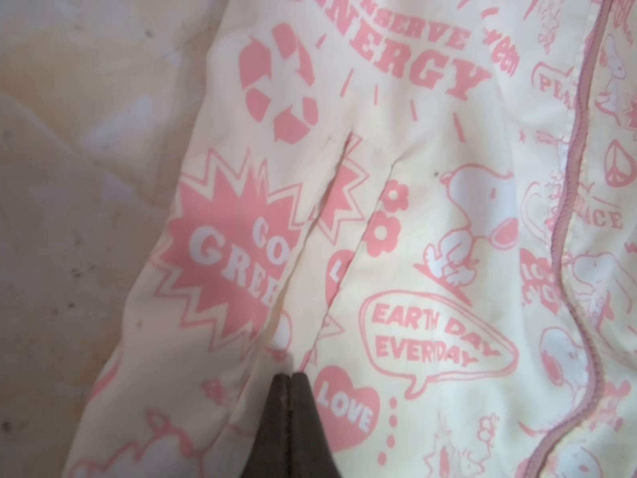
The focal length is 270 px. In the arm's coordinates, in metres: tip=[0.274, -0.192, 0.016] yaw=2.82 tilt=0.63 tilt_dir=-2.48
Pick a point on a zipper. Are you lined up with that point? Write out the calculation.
Zipper: at (593, 395)
Spot straight below the gripper: (285, 384)
Gap right in the image: about 0.170 m
Gap up in the image: about -0.028 m
Image right, in the arm's axes = (cos(yaw), sin(yaw)) = (cos(2.82), sin(2.82)) = (-0.949, 0.316)
Image up, in the arm's axes = (-sin(yaw), cos(yaw)) = (-0.316, -0.949)
Move = gap right * image right + gap up * image up = 0.170 * (-0.949, 0.316) + (-0.028) * (-0.316, -0.949) = (-0.152, 0.080) m
New position = tip + move = (0.274, -0.192) + (-0.152, 0.080) = (0.122, -0.112) m
Length of the move = sqrt((-0.152)^2 + 0.080^2) = 0.172 m
Lined up (within 0.02 m)? 0.172 >= 0.02, so no
